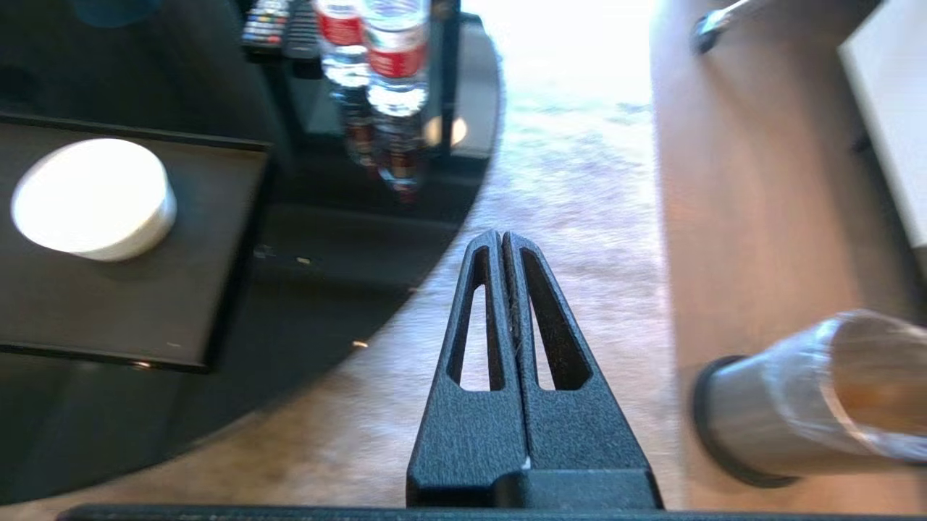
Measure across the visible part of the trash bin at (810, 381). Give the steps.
Physical span ≈ 17.0 cm
Edge pixels: (804, 331), (821, 460)
Apparent span = √((821 - 804)² + (460 - 331)²) = 130 px
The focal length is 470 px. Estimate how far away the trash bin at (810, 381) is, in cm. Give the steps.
Depth = focal length · physical span / apparent span = 470 · 17.0 / 130 = 61.5 cm
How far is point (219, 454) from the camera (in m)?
0.766
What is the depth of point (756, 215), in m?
1.070
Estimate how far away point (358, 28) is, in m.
0.496
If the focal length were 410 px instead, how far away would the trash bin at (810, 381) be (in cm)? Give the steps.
Depth = focal length · physical span / apparent span = 410 · 17.0 / 130 = 53.6 cm
